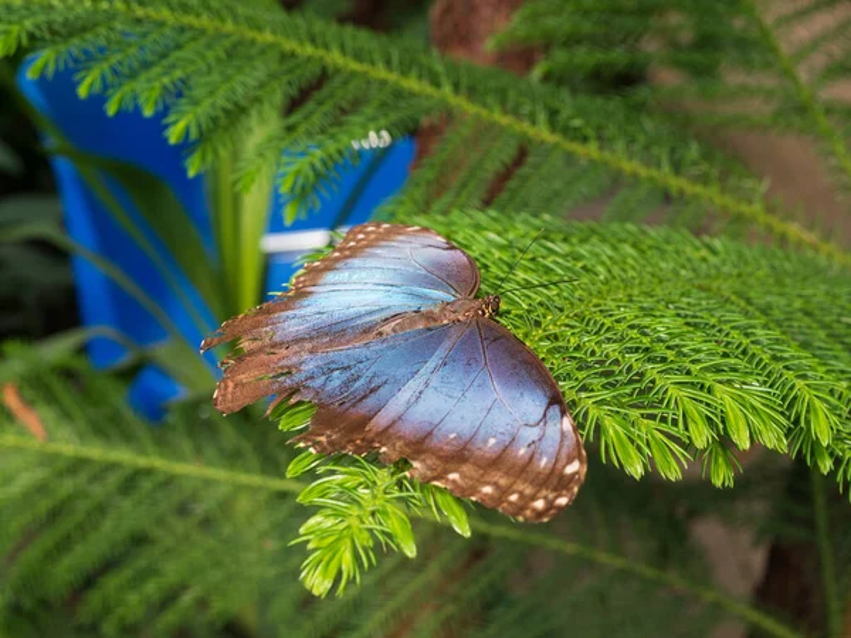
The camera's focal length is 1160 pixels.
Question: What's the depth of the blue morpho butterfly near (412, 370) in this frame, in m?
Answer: approx. 0.341 metres

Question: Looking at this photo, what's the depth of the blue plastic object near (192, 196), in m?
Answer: approx. 0.756 metres

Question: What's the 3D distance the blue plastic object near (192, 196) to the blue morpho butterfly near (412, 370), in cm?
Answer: approx. 45.1 centimetres

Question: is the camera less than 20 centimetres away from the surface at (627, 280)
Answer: no

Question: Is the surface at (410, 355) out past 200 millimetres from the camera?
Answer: yes

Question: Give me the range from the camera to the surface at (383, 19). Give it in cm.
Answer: approx. 74.4 centimetres

